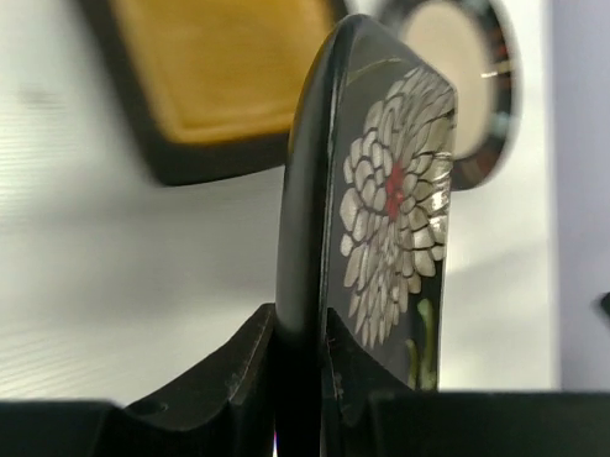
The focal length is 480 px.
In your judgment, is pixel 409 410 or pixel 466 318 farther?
pixel 466 318

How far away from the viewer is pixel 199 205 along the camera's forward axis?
1.136ft

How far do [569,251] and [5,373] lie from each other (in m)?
0.72

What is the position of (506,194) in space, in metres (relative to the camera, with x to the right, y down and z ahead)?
(0.247, -0.041, 0.585)

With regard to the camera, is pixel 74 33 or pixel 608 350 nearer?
pixel 74 33

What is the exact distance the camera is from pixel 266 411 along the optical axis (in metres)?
0.10

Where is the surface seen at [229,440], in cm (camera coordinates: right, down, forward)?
(-1.1, 3.0, 6.6)

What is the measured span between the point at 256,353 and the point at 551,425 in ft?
0.25

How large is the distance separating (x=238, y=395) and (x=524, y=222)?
608 mm

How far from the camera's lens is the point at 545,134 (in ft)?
2.10

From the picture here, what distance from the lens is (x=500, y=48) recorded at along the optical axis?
0.53 m

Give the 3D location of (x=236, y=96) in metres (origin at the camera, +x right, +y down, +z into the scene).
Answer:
(-0.045, -0.087, 0.329)

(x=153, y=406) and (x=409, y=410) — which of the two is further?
(x=153, y=406)

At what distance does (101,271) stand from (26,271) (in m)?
0.04

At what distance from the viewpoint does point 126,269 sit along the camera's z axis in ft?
1.04

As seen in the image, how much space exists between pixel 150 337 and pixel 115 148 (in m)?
0.13

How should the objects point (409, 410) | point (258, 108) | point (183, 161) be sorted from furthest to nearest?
point (258, 108)
point (183, 161)
point (409, 410)

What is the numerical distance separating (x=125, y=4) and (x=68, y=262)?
154mm

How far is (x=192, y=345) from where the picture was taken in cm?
34.3

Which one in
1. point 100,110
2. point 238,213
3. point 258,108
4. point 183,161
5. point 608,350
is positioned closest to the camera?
point 183,161

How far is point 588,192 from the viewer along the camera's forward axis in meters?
0.68

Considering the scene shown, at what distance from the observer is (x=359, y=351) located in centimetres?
10.1

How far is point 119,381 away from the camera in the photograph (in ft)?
1.02
